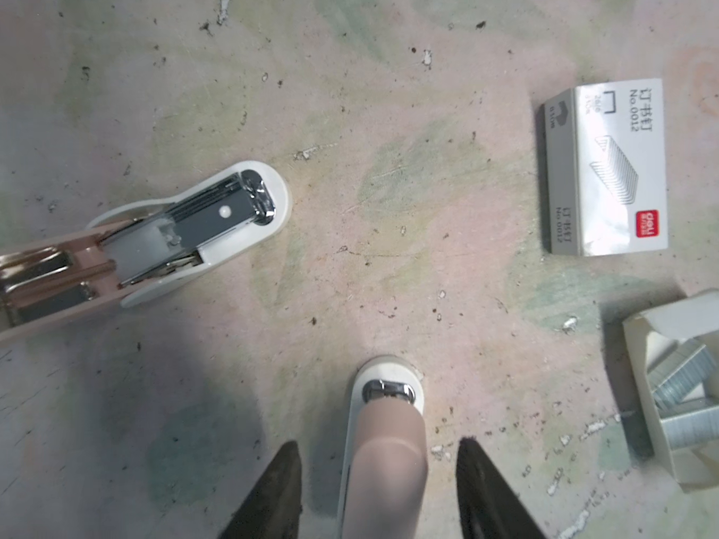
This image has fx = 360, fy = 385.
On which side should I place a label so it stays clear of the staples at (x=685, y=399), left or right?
left
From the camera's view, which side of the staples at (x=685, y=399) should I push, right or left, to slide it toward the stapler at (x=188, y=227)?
right
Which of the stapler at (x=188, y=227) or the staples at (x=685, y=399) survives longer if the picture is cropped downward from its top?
the staples
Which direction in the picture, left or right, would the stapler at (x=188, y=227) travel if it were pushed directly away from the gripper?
left
